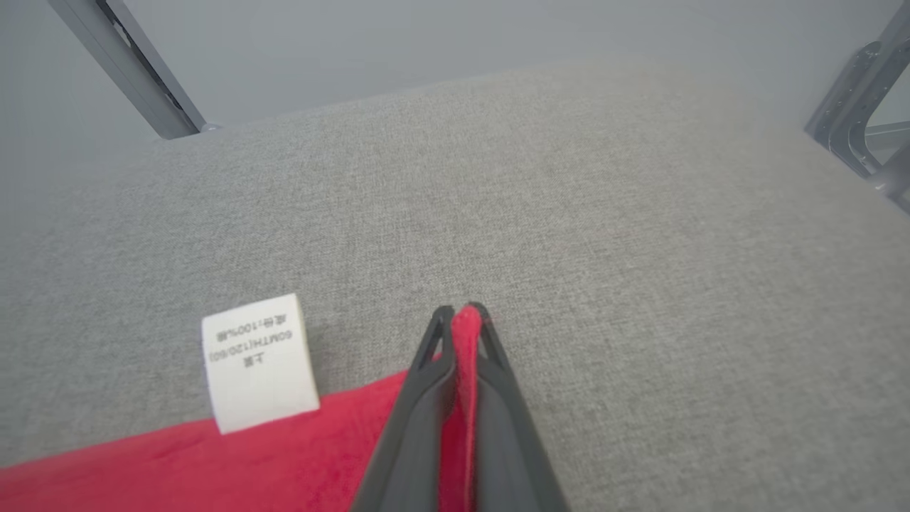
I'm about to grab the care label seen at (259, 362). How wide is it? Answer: roughly 0.025 m
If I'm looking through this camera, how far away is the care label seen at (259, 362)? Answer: roughly 0.089 m
